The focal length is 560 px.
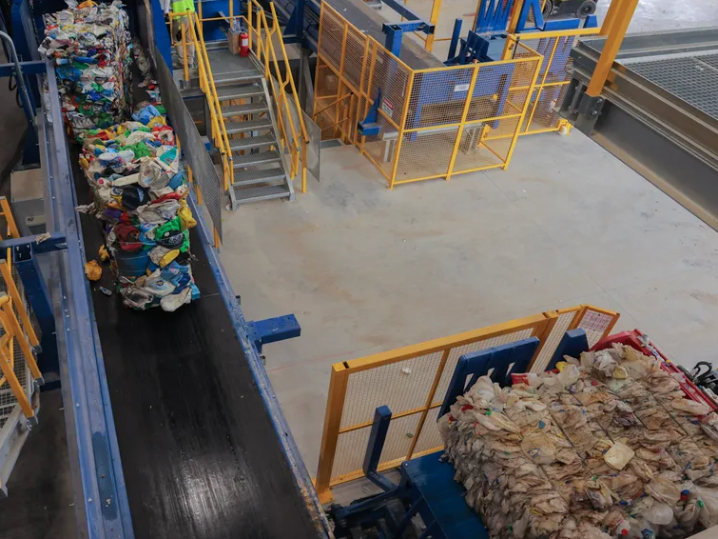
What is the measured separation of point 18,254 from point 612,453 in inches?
173

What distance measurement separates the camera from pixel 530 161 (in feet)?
35.1

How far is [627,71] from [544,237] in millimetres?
6041

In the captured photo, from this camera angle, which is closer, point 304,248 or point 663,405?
point 663,405

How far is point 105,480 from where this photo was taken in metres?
3.71

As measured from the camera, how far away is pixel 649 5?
17.2 metres

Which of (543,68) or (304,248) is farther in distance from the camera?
(543,68)

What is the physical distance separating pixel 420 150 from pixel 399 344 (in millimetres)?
4335

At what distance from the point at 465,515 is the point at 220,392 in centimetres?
238

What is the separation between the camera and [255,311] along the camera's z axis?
7.40 m

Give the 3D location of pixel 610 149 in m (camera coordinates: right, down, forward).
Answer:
(1.54, -0.74, 3.39)

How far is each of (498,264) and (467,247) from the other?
57cm

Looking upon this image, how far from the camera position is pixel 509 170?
10389 millimetres

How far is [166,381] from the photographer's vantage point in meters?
5.16

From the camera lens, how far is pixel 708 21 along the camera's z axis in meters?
16.9

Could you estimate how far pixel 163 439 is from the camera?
15.7 feet

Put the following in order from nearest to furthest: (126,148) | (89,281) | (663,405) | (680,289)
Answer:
(663,405)
(126,148)
(89,281)
(680,289)

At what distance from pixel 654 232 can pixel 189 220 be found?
7815 millimetres

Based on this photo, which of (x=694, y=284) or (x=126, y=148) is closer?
(x=126, y=148)

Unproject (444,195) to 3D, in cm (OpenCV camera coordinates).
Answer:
(149, -128, 966)

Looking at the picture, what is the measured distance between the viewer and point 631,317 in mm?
7792

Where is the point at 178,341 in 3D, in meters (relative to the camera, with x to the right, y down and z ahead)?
(-1.75, 0.70, 5.48)

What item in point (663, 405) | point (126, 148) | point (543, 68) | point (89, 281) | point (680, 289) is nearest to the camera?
point (663, 405)
